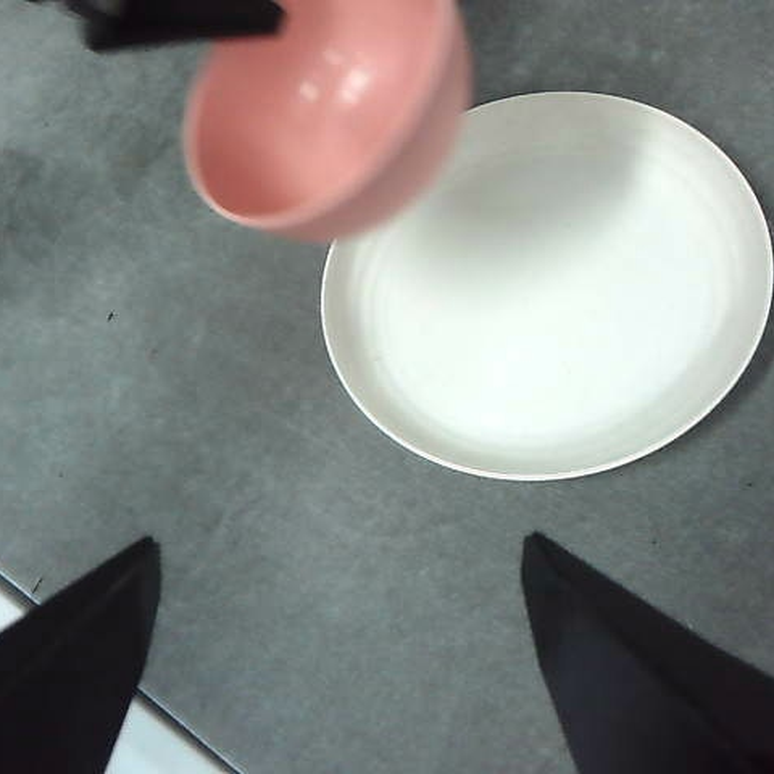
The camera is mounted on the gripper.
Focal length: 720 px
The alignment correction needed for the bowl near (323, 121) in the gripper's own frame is 1cm left and 6cm up.
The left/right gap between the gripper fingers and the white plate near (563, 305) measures 11cm right.
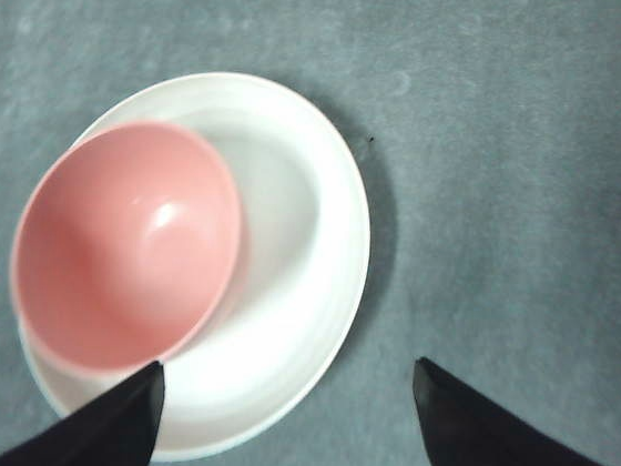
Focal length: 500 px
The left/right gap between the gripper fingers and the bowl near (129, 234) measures 9cm left.
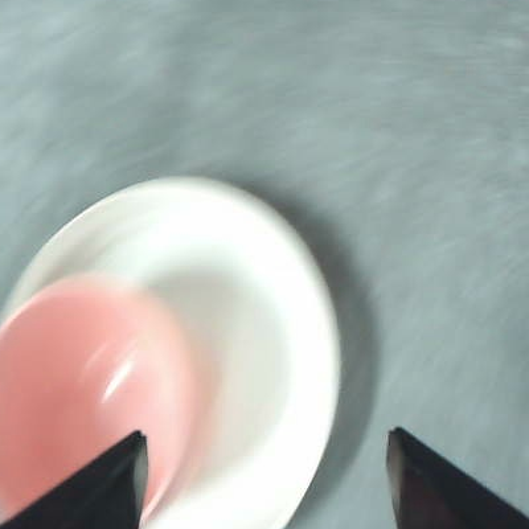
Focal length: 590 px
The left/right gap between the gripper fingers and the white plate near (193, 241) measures 4cm left.
